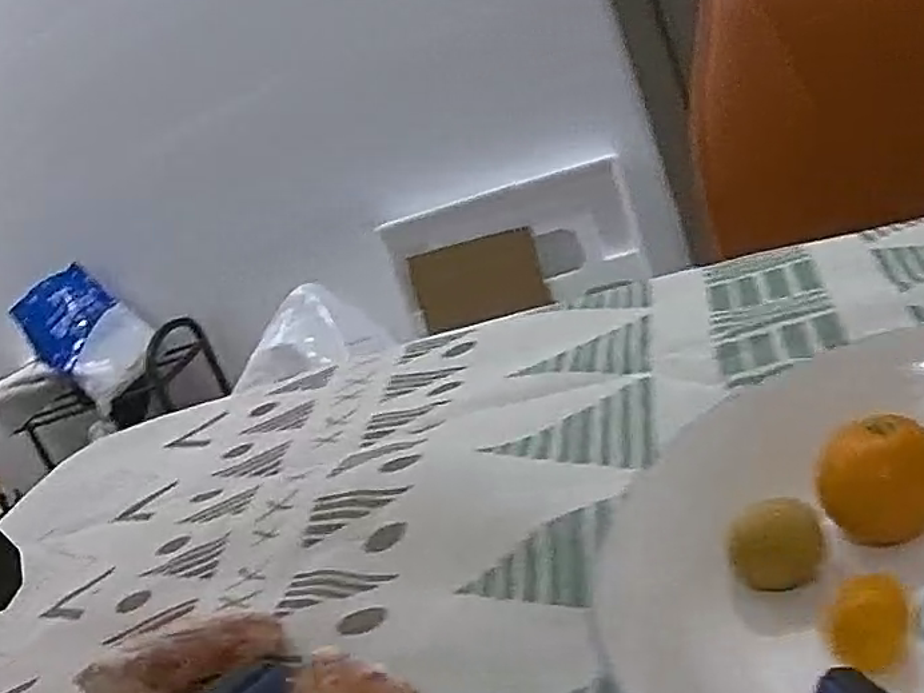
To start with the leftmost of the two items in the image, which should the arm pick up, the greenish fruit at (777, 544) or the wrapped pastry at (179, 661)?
The wrapped pastry.
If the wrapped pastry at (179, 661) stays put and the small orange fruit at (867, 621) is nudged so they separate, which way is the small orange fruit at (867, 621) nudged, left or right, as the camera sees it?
Right.
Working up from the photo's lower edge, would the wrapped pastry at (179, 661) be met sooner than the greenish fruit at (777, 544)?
Yes.
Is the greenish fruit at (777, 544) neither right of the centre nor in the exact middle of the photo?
No.
